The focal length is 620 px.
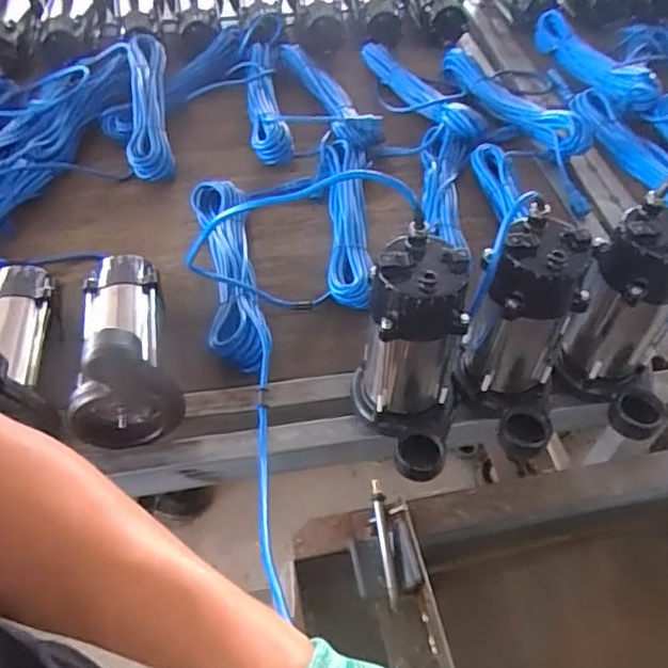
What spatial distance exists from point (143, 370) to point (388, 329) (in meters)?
0.25

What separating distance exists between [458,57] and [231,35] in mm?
424

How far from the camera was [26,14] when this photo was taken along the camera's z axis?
4.331ft

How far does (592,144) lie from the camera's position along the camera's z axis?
100.2 centimetres

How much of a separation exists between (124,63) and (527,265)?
2.903 ft

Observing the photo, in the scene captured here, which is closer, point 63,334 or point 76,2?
point 63,334

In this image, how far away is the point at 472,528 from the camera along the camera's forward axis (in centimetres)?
65.4

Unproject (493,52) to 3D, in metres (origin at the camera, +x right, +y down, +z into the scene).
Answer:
(0.342, -0.603, 1.319)

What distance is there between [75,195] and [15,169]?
0.10 m

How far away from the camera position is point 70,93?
1.08 meters

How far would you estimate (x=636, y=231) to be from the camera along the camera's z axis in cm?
59.2

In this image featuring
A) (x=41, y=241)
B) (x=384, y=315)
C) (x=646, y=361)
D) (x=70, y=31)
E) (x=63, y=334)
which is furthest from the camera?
(x=70, y=31)

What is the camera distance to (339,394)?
2.458 ft

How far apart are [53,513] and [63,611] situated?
0.06 meters

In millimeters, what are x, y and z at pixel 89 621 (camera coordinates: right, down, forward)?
(-128, 151, 322)

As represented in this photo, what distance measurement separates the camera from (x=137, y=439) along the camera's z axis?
0.69m

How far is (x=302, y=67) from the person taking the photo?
3.789ft

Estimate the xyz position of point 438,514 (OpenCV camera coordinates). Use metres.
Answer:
(0.111, 0.192, 0.654)

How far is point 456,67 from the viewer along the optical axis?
1.11 m

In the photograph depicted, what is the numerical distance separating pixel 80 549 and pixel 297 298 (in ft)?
1.89

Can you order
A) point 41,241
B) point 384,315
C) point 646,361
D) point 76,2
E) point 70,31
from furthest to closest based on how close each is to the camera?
point 76,2
point 70,31
point 41,241
point 646,361
point 384,315

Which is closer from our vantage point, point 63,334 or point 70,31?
point 63,334

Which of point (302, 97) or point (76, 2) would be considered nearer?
point (302, 97)
